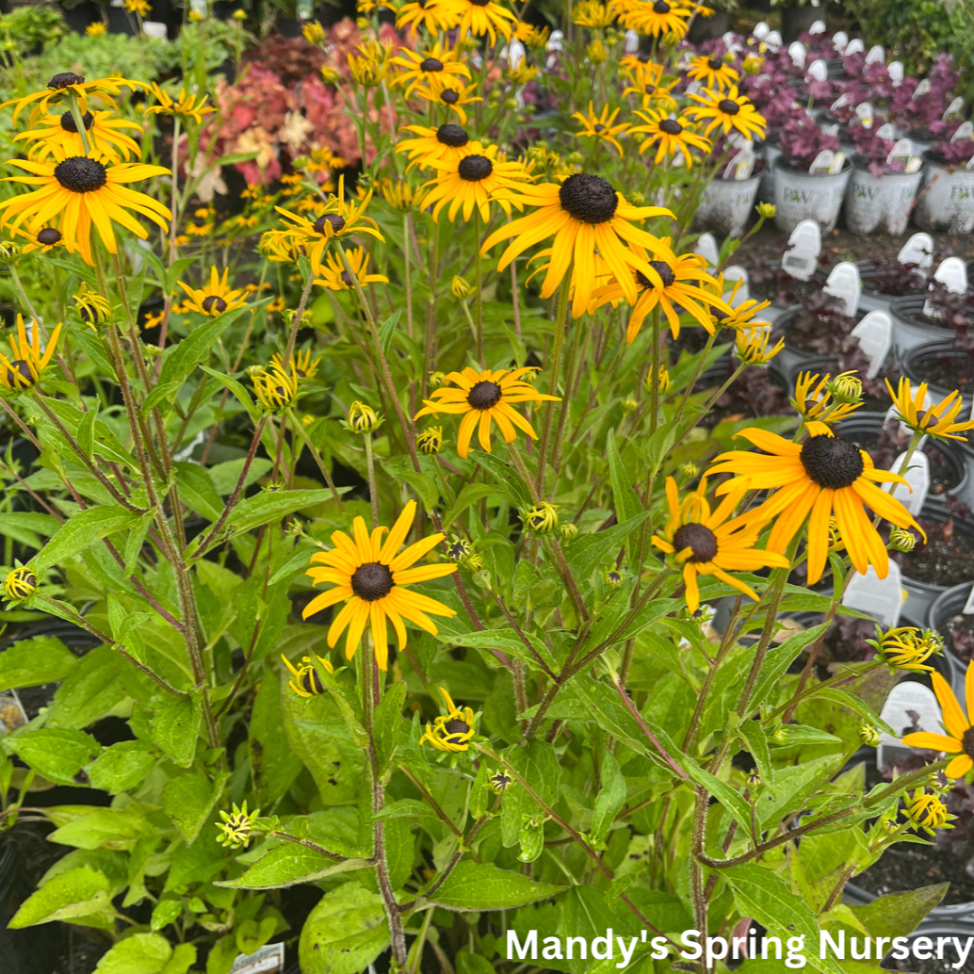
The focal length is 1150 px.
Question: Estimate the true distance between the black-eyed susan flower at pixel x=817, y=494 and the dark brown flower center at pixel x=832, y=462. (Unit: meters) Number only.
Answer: 0.013

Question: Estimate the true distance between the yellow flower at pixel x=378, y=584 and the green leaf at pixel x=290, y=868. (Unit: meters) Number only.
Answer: 0.160

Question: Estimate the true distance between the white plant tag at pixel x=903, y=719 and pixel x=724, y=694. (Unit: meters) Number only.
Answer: 0.278

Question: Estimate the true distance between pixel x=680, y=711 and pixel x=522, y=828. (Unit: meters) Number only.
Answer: 0.141

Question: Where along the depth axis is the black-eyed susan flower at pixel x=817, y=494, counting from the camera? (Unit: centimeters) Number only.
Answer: 40.2

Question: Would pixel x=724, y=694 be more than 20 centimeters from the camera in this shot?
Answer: Yes

